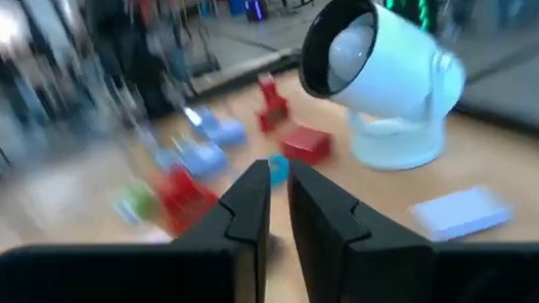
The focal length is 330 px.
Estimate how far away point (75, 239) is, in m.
0.420
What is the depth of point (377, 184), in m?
0.355
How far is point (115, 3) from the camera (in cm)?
56.8
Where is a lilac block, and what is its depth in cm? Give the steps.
Position in the image: (460, 211)
Opposite edges: (455, 193), (467, 235)
Apparent size = √((467 − 455)² + (235 − 193)²) = 44 px
Physical size ≈ 3.8 cm
Depth = focal length × physical size / apparent size = 330 × 3.8 / 44 = 28.5 cm
